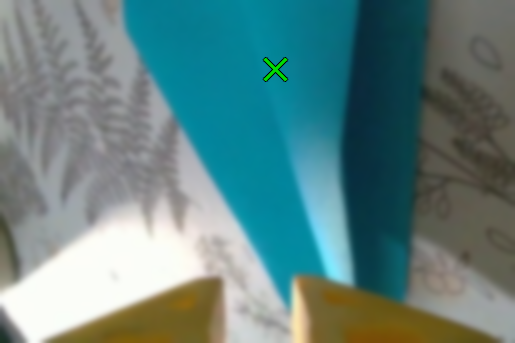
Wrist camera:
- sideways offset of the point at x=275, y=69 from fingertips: Right by 0.5 cm
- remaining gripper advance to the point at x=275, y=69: 4.3 cm
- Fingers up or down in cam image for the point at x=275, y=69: Up
